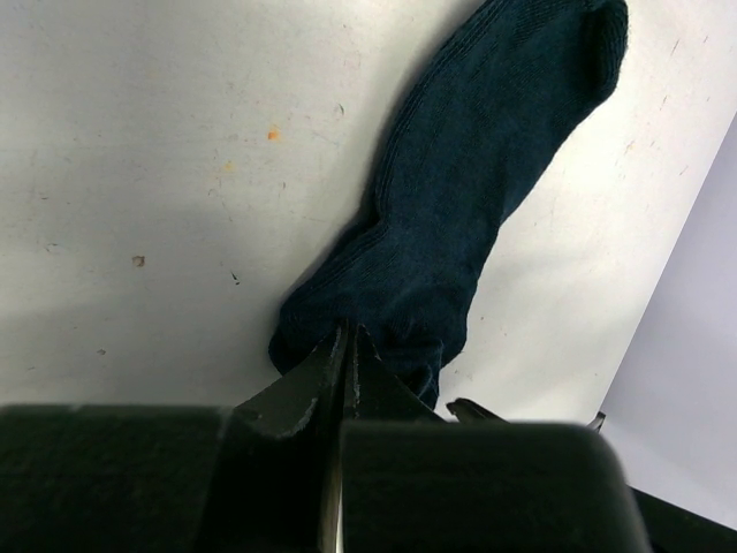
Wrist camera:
what is distance of the surface at (x=673, y=237) to the camera
Answer in millimeters. -> 513 millimetres
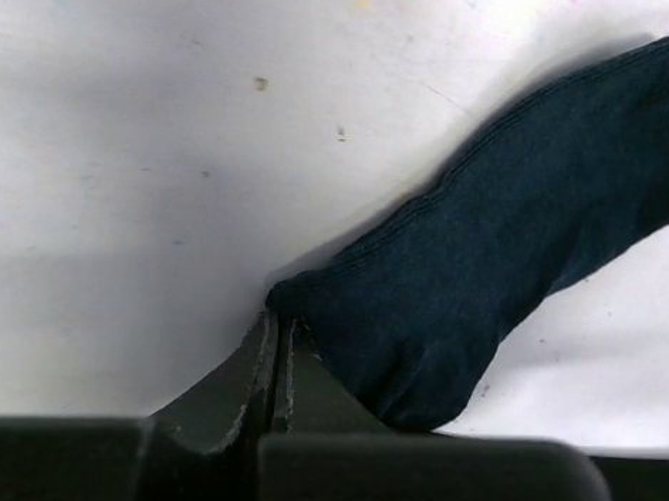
what is distance of the surface at (x=506, y=342) to the camera
Answer in millimeters. -> 228 millimetres
